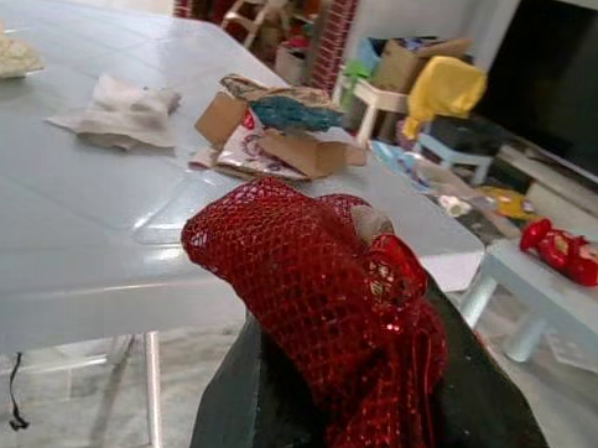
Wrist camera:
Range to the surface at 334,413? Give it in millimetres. 60 millimetres
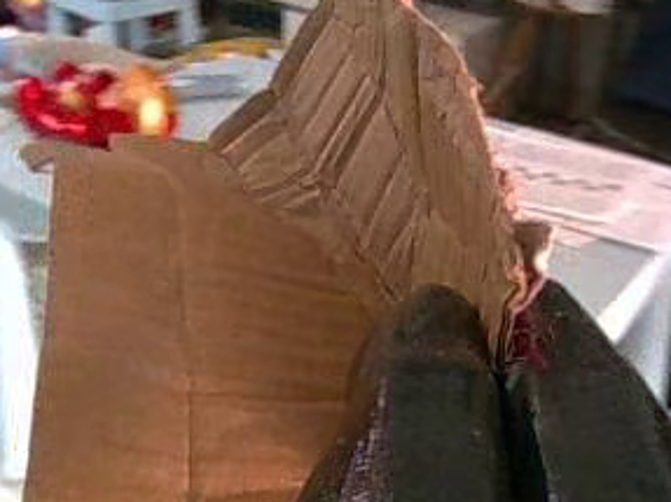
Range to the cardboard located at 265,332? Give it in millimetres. 146 millimetres
